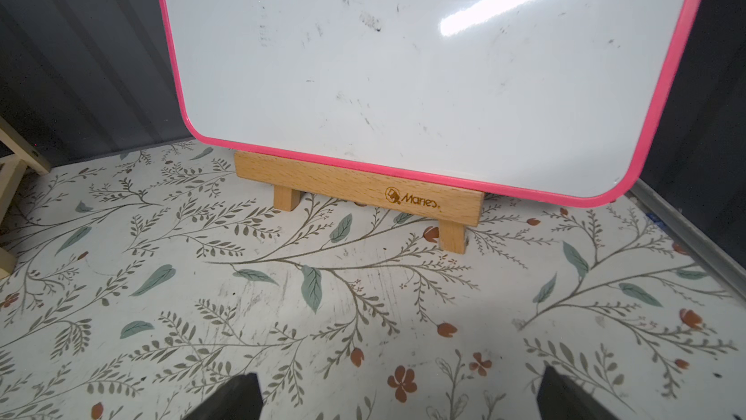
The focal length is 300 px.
Question: Question for the scene: gripper goes 20 cm ahead in its facing direction — is the board located at <483, 72> still beyond it?
(a) Yes
(b) No
Answer: (b)

Question: How should the TCP move vertically in its camera image, up or down, to point straight at the board located at <483, 72>?
(a) down
(b) up
Answer: (b)

Question: Does the board located at <483, 72> lie on the left-hand or right-hand side of the gripper?
(a) left
(b) right
Answer: (b)

